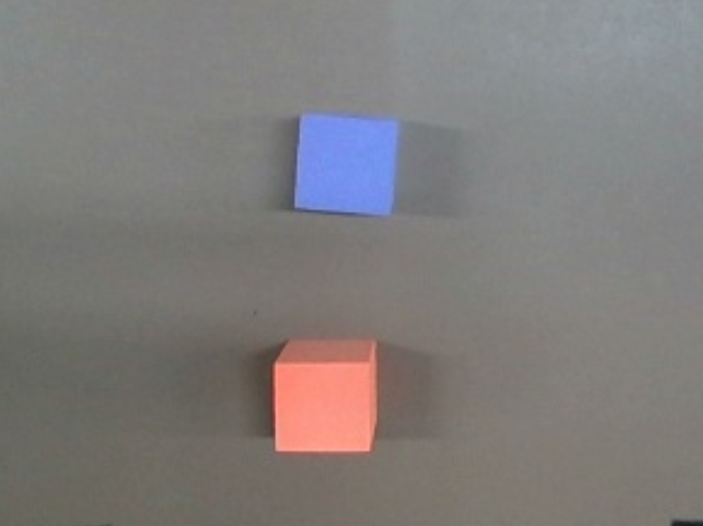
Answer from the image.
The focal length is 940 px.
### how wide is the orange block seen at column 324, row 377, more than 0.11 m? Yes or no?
No

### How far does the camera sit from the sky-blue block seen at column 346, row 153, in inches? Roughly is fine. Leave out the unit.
23

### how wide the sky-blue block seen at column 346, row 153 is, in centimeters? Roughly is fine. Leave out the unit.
6

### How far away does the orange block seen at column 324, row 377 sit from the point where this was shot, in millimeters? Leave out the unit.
611

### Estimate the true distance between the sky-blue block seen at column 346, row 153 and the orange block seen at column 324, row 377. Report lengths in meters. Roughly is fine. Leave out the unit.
0.15

